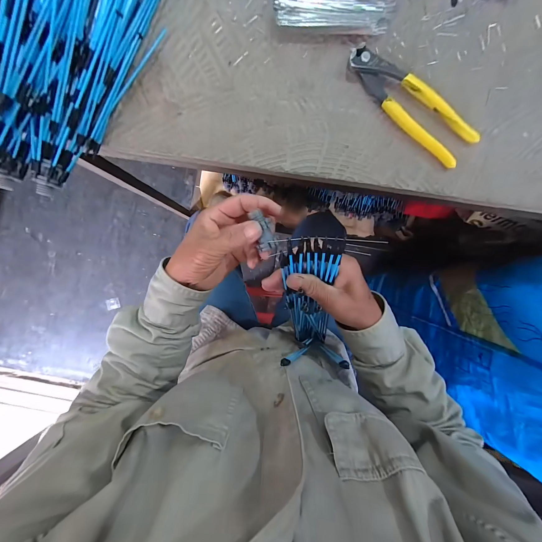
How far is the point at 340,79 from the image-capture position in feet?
0.932

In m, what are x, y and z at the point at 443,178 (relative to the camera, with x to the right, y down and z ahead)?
(0.199, -0.106, 0.282)

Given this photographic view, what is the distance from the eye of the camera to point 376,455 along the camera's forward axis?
18.8 cm

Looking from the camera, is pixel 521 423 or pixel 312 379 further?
pixel 521 423

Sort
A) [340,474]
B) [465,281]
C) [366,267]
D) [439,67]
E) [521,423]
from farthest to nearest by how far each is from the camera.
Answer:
[366,267]
[465,281]
[521,423]
[439,67]
[340,474]

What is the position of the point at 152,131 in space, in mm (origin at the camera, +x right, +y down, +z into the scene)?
(-140, -164, 289)

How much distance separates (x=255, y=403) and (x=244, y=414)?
0.077 feet

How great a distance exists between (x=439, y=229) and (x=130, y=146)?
34.90 inches

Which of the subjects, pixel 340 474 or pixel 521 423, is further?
pixel 521 423

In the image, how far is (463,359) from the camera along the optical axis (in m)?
0.480

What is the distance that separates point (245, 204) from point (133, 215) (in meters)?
1.006

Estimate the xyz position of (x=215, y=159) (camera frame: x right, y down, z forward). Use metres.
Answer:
(-0.065, -0.130, 0.288)

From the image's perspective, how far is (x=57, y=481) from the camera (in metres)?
0.162

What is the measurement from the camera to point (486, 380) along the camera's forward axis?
1.397ft

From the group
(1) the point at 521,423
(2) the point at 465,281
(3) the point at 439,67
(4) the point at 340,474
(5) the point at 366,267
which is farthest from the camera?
(5) the point at 366,267

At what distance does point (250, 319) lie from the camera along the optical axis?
0.529 metres

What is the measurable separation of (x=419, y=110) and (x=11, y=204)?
1.464 metres

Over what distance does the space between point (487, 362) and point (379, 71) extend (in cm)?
48.0

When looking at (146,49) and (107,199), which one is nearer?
(146,49)

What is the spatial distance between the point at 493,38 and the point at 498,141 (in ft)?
0.379

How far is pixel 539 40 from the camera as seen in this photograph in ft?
0.896

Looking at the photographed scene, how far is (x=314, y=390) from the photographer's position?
26.2cm

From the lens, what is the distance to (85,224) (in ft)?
3.415
